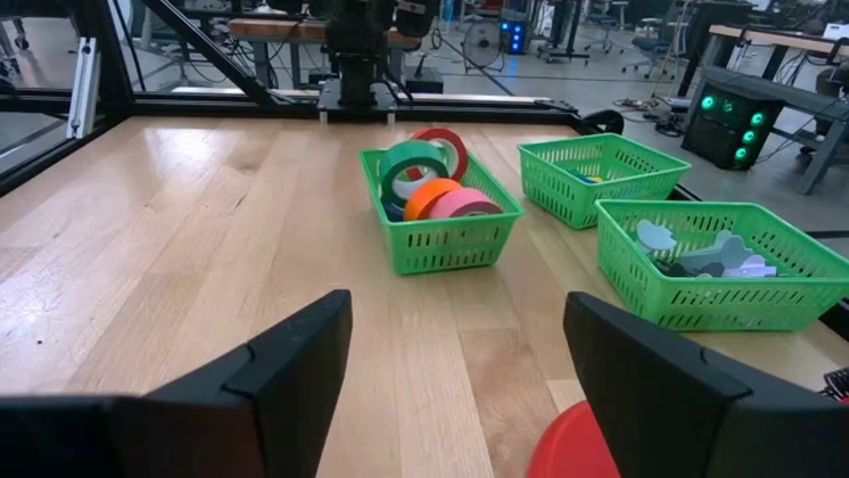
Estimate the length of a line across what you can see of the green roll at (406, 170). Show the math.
Real size ≈ 5.9 cm
Edges: (381, 187), (438, 150)
Apparent size = sqrt((438 - 381)^2 + (187 - 150)^2) = 68 px
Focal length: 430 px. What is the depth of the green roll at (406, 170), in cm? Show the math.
Depth = focal length * real size / apparent size = 430 * 5.9 / 68 = 37.3 cm
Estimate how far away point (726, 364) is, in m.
0.07
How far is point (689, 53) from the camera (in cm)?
315.9
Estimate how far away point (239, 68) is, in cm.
65.5
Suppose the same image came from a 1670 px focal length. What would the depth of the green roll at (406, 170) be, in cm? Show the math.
Depth = focal length * real size / apparent size = 1670 * 5.9 / 68 = 144.9 cm
